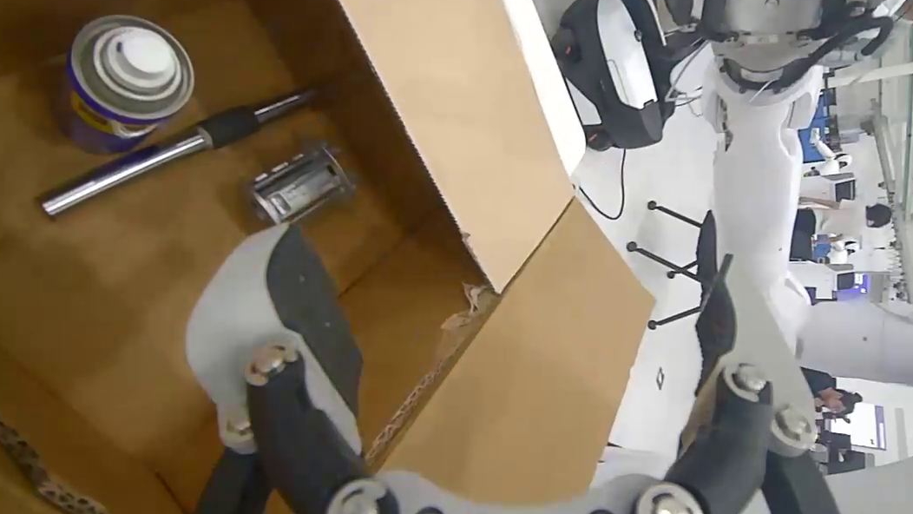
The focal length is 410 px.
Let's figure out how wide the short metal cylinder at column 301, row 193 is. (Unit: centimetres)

About 3.6 centimetres across.

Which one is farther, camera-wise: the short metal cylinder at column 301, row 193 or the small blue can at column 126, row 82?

I think the short metal cylinder.

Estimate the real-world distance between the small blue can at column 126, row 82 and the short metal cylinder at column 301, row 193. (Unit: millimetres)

My estimate is 112 millimetres.

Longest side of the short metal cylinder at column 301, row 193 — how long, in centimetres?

Somewhere around 6.0 centimetres.

